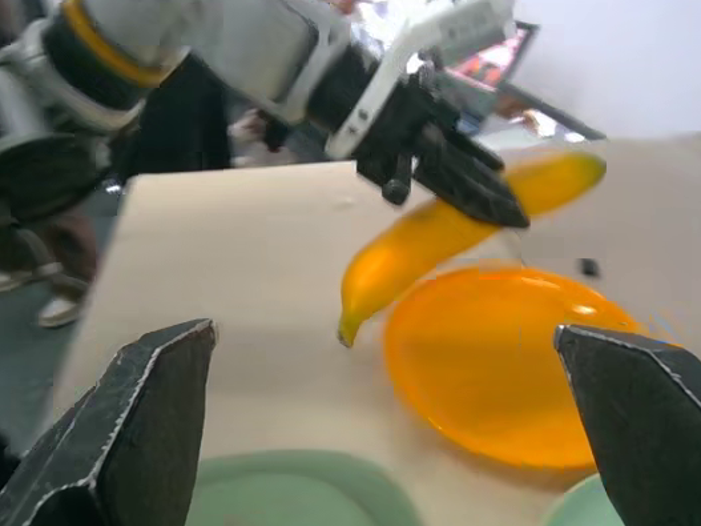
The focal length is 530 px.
Going straight from the spot at pixel x=349, y=89 to the held banana @ x=444, y=233 covers 4 in.
The spot at pixel x=672, y=484 and the spot at pixel x=527, y=292 sit about 15 in from each other.
Measured from the camera, the closer of the spot at pixel x=435, y=416 and the spot at pixel x=182, y=35 is the spot at pixel x=182, y=35.
